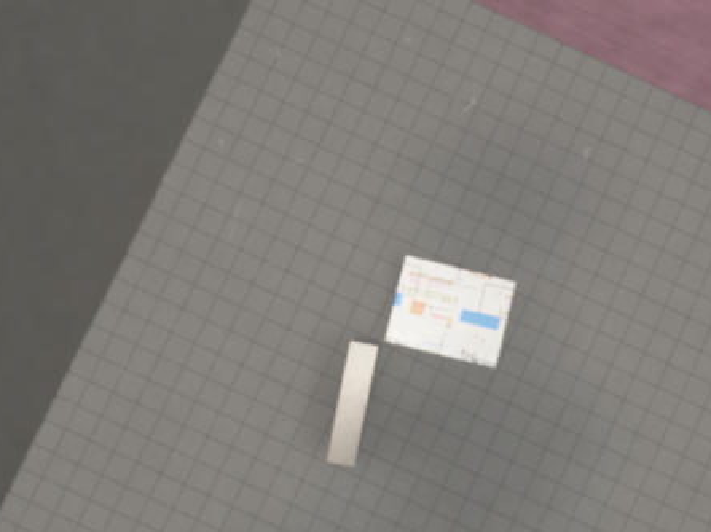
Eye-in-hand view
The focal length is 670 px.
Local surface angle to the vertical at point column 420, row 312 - 90°
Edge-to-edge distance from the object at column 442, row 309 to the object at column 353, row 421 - 4mm
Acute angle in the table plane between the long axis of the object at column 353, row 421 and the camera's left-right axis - 79°
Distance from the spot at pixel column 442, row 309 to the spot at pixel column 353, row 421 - 77mm
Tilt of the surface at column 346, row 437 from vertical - 90°
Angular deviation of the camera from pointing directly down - 6°
